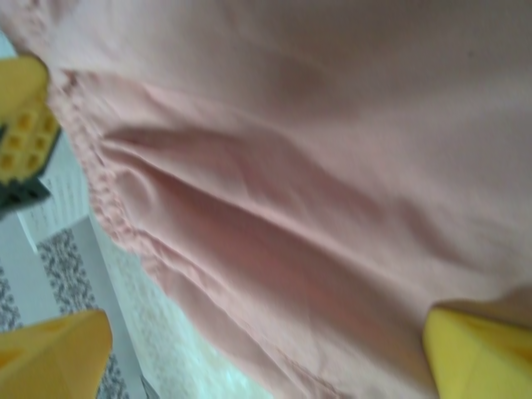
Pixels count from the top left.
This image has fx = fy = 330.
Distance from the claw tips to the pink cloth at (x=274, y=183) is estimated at 5 centimeters.
